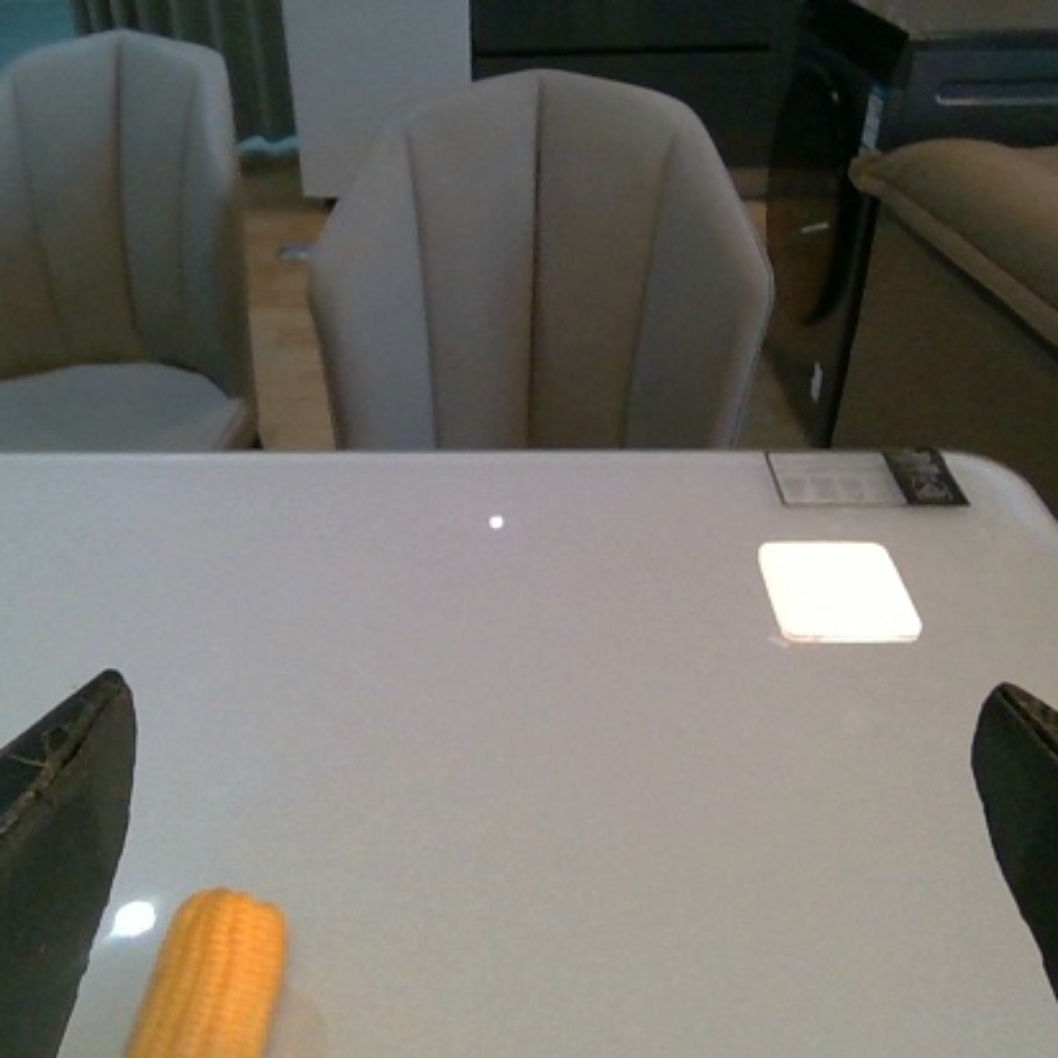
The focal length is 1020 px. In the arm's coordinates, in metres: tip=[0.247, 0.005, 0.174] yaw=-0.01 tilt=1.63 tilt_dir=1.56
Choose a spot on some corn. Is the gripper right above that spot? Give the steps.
Corn: at (201, 992)
Where the gripper would land: below the picture
Offset right in the picture ≈ -0.117 m
Offset up in the picture ≈ 0.173 m
Picture right, in the arm's axes = (cos(yaw), sin(yaw)) = (cos(-0.01), sin(-0.01)) = (1.000, -0.010)
Picture up, in the arm's axes = (-sin(yaw), cos(yaw)) = (0.010, 1.000)
Move = offset right · picture right + offset up · picture up = -0.117 · (1.000, -0.010) + 0.173 · (0.010, 1.000) = (-0.115, 0.174) m
New position = tip + move = (0.247, 0.005) + (-0.115, 0.174) = (0.132, 0.179) m
Distance to move = √((-0.115)² + 0.174²) = 0.209 m
Lined up (within 0.02 m)? 0.209 ≥ 0.02, so no
